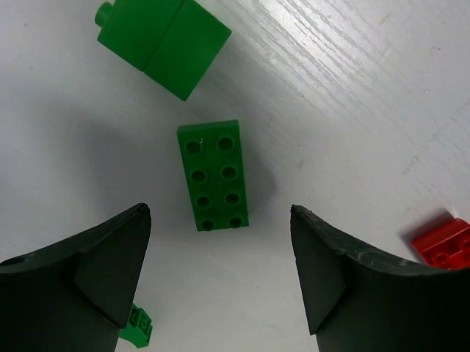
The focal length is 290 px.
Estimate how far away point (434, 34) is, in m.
0.132
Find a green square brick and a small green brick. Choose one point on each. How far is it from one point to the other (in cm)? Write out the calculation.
Green square brick: pixel (196, 36), depth ≈ 10.2 cm
Small green brick: pixel (209, 146), depth ≈ 14.5 cm
Difference in the image plane ≈ 3.4 cm
Depth difference = 14.5 − 10.2 = 4.3 cm
Straight-line distance = √(difference in the image plane² + depth difference²) = √(3.4² + 4.3²) = 5.5 cm
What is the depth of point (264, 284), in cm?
20.9
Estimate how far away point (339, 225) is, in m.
0.185
